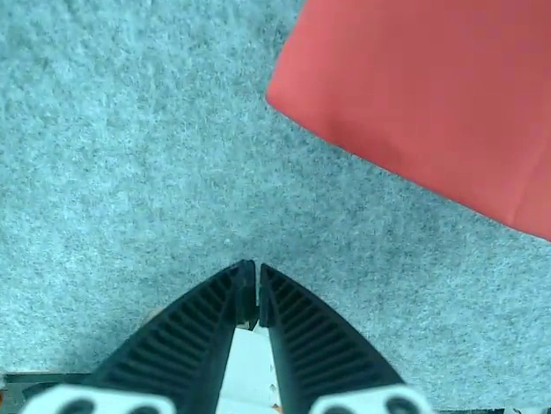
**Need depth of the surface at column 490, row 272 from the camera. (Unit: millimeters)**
About 225 millimeters from the camera.

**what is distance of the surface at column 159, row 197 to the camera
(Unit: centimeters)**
Around 21.2 centimeters.

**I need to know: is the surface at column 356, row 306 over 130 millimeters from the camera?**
yep

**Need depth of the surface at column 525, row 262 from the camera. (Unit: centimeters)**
The camera is 22.2 centimeters from the surface at column 525, row 262.

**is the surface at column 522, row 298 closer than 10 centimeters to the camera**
nope

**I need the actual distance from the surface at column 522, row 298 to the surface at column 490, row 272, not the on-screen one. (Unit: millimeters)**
About 29 millimeters, straight-line.

